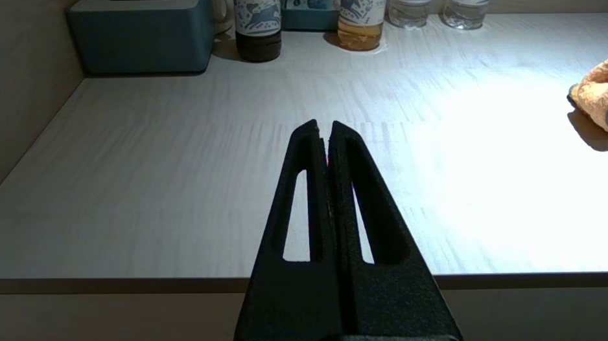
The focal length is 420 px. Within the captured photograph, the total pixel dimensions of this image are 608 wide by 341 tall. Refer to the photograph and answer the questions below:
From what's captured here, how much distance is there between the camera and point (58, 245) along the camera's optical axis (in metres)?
0.334

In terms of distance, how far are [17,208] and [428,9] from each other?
62.3 centimetres

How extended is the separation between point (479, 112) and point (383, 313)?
1.517 ft

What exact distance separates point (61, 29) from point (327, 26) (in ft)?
1.226

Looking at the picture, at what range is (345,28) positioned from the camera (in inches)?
23.46

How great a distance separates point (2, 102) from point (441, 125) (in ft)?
1.469

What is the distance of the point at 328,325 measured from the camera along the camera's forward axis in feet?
0.255

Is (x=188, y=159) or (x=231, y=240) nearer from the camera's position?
(x=231, y=240)

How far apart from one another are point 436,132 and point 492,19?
37.0 cm

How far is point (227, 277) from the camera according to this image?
316mm

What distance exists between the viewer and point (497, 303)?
1.141 ft

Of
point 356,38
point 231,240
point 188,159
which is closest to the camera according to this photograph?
point 231,240

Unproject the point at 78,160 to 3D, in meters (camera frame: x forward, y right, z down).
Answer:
(0.418, -0.230, -0.011)

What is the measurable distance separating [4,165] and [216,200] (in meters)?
0.213

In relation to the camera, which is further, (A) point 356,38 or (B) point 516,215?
(A) point 356,38

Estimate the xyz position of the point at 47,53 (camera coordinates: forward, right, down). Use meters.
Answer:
(0.459, -0.292, -0.133)

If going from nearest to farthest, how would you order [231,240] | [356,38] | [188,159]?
[231,240] → [188,159] → [356,38]

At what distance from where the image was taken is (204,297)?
326mm

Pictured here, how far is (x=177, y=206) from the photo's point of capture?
37.1 centimetres

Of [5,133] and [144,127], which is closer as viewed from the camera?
[5,133]

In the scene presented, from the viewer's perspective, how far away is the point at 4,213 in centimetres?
35.9

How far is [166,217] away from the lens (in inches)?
14.18

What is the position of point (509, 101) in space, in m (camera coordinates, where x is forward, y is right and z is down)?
(0.509, 0.245, -0.083)
